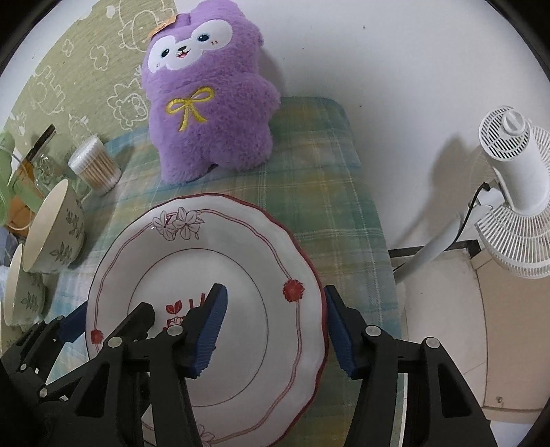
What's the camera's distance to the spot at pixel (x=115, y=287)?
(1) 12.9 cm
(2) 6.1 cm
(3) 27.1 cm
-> (1) 12.9 cm
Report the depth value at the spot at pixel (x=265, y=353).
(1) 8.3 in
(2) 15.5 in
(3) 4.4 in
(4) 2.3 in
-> (3) 4.4 in
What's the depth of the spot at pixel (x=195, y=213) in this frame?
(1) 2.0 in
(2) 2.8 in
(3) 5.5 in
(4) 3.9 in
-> (3) 5.5 in
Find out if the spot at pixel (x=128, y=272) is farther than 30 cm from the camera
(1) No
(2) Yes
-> (1) No
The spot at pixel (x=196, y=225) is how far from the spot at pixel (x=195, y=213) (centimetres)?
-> 0.9 cm.
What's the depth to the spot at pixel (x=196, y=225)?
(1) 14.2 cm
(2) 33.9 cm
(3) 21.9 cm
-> (1) 14.2 cm
